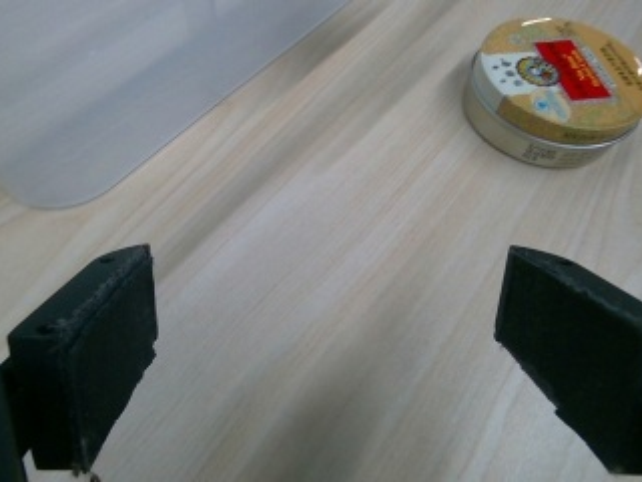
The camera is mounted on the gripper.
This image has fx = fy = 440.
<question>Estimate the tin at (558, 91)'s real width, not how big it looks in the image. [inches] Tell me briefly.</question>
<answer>The tin at (558, 91): about 2.6 in.</answer>
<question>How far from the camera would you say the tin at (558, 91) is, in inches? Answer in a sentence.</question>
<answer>I'd estimate 6.8 in.</answer>
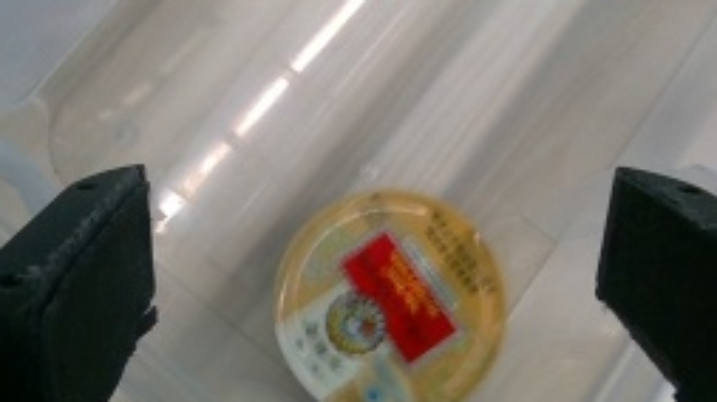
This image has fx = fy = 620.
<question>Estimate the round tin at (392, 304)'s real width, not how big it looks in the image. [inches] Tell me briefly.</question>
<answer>The round tin at (392, 304): about 2.7 in.</answer>
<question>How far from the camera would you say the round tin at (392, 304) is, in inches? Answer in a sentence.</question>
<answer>I'd estimate 7.1 in.</answer>
